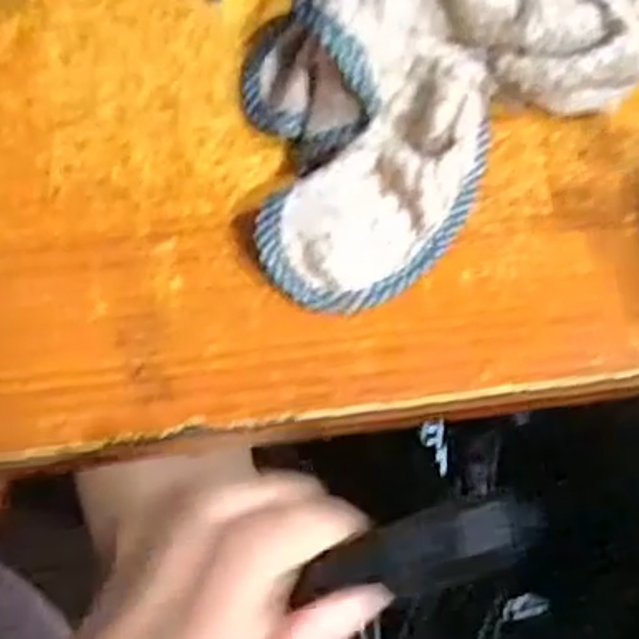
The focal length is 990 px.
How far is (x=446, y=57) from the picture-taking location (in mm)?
329

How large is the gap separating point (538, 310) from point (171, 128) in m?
0.14

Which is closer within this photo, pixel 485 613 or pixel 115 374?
pixel 115 374

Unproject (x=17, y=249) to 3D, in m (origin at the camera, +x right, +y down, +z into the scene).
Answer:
(-0.103, -0.024, 0.340)

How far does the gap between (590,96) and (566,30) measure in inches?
1.02

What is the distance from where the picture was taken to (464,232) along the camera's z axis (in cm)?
33.2

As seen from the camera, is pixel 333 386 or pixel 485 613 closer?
pixel 333 386

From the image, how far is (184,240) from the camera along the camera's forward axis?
338 mm

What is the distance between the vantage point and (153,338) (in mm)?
328

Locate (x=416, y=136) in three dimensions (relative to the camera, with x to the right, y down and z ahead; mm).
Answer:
(33, -63, 336)

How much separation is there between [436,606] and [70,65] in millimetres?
443

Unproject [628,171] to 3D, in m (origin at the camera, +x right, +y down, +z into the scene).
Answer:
(0.106, -0.051, 0.333)

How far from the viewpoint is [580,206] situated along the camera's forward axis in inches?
13.13

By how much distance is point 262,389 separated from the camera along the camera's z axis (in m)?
0.32

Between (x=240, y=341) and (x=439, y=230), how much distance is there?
0.07 metres

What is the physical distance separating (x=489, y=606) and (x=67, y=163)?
1.426 feet

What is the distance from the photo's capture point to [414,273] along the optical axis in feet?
1.08

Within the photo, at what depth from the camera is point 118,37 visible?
36.1cm

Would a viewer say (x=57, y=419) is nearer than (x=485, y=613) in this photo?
Yes

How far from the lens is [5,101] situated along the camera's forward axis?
356mm

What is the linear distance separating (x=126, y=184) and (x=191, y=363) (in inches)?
2.73
